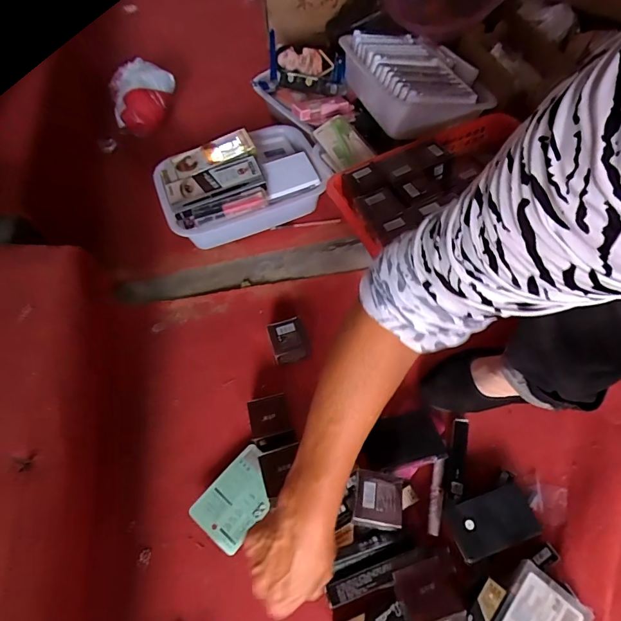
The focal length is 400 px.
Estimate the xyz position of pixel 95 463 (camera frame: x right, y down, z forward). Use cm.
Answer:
(-26.4, 18.7, 49.2)

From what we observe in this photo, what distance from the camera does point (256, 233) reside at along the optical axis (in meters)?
0.740

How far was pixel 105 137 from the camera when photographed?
868 mm

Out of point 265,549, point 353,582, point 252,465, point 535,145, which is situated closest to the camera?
point 535,145

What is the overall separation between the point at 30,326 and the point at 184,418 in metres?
0.225

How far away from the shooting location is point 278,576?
331 mm

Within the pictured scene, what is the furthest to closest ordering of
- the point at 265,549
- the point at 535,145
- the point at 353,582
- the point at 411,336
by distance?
the point at 353,582 → the point at 265,549 → the point at 411,336 → the point at 535,145

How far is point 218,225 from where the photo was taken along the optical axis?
0.671 metres

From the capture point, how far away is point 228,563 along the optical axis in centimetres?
47.0

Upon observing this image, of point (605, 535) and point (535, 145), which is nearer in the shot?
point (535, 145)

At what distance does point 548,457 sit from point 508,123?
1.680 ft

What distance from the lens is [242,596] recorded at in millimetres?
455

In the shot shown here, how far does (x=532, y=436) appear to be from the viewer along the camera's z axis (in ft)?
1.752

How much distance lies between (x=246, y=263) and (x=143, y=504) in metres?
0.400

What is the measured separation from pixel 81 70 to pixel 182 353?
65.6 centimetres

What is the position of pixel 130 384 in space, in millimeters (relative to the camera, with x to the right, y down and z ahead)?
(-261, 108, 582)

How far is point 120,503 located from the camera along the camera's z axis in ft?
1.637

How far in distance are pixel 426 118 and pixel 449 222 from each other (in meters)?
0.490

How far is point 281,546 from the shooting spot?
33.0cm

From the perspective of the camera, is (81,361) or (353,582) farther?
(81,361)

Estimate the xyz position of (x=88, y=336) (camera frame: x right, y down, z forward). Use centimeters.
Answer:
(-30.2, 3.5, 54.6)

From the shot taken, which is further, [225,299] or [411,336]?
[225,299]

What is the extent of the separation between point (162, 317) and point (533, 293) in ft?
1.831
